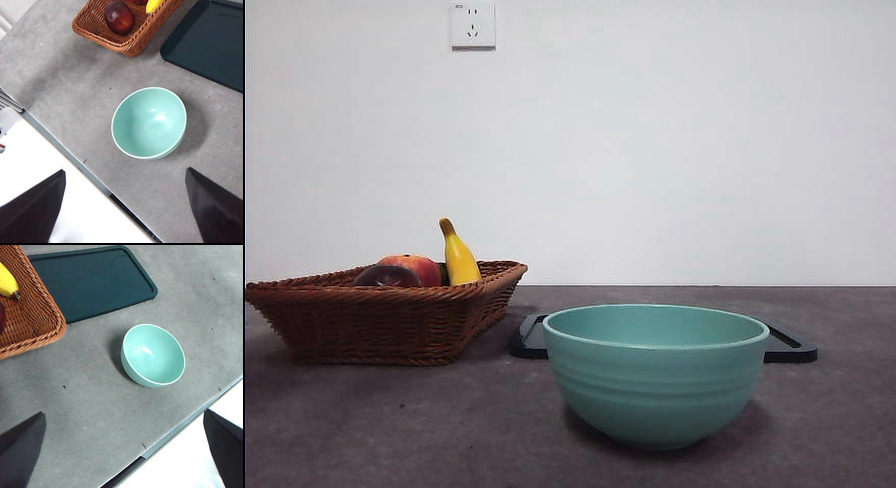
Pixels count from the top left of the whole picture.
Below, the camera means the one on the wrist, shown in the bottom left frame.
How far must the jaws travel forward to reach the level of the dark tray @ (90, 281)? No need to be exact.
About 44 centimetres.
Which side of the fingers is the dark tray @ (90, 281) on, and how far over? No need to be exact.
7 centimetres to the left.
